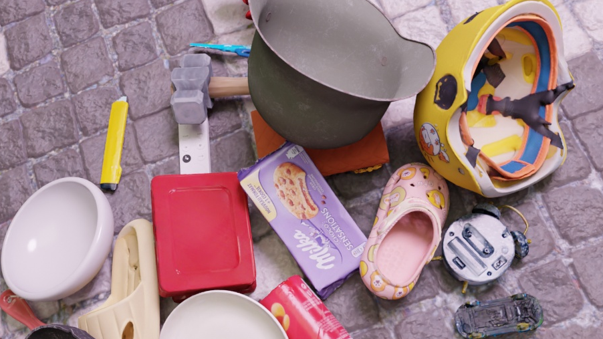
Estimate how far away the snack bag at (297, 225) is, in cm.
79.6
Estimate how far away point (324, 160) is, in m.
0.820
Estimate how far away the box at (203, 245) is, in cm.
80.5
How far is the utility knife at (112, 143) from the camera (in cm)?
91.9
